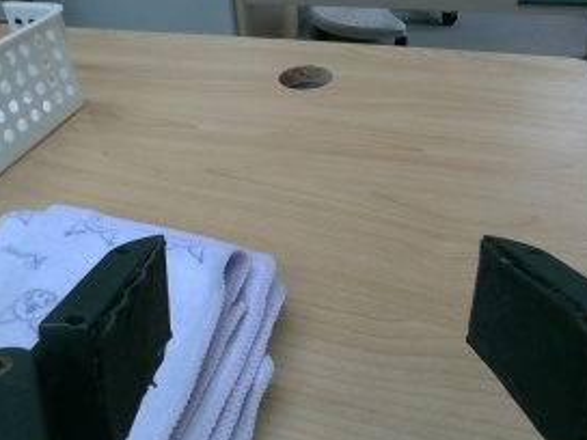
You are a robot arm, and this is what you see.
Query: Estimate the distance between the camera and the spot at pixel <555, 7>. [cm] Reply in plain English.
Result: It's about 121.3 cm away.
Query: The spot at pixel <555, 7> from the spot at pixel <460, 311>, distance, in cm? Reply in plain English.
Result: Roughly 128.1 cm in a straight line.
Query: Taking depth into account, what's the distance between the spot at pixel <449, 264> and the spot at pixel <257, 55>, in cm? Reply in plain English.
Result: Estimated: 31.7 cm.
